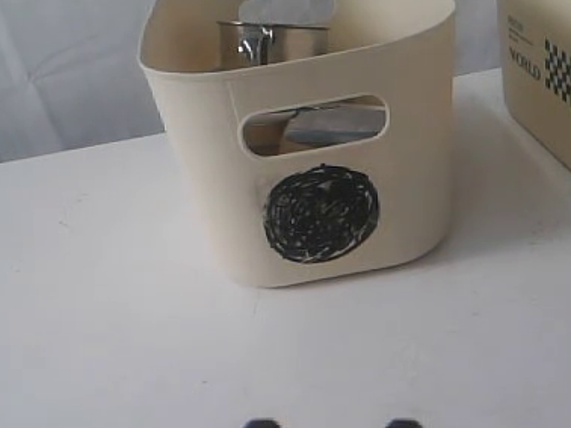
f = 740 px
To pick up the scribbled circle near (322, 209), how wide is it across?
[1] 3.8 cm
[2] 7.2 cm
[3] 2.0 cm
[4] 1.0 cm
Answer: 2
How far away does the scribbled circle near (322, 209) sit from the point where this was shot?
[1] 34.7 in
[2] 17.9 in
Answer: 2
